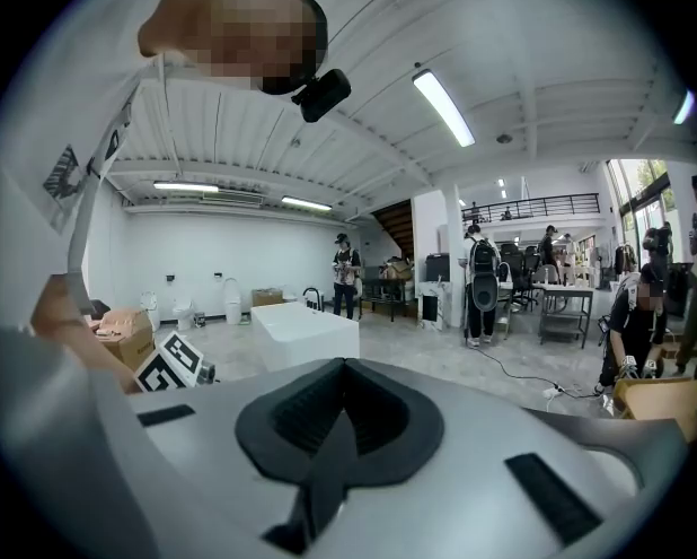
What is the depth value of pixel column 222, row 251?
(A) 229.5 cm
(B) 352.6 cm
B
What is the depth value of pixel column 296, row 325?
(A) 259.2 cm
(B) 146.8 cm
B
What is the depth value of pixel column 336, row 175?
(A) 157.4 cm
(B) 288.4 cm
B
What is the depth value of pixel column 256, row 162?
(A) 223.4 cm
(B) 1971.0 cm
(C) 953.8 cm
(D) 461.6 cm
A
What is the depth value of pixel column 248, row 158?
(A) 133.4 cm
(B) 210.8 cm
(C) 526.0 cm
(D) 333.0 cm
B
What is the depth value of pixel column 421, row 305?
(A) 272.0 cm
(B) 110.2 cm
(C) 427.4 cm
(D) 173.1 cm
A
